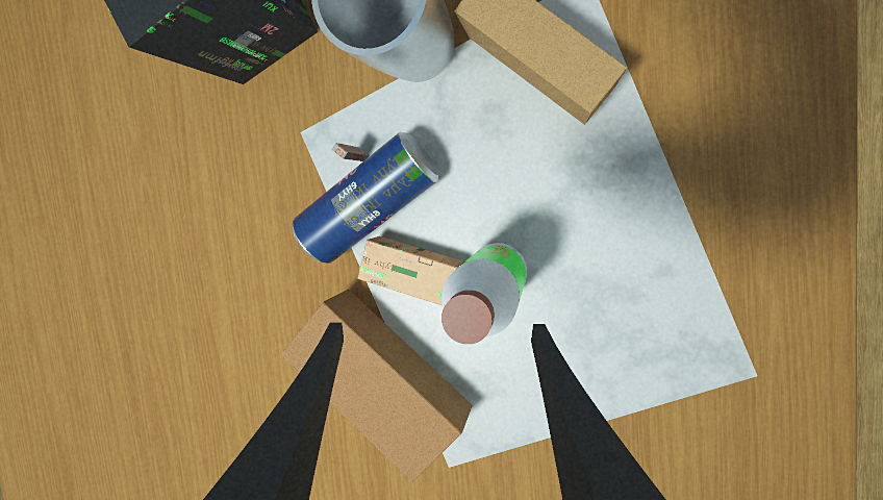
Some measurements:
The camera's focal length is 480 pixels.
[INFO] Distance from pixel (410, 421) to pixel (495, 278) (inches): 7.0
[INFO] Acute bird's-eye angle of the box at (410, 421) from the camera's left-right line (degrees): 41
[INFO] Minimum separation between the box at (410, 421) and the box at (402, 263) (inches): 1.1
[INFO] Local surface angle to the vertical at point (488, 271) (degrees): 22
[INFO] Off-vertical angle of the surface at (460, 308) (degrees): 90
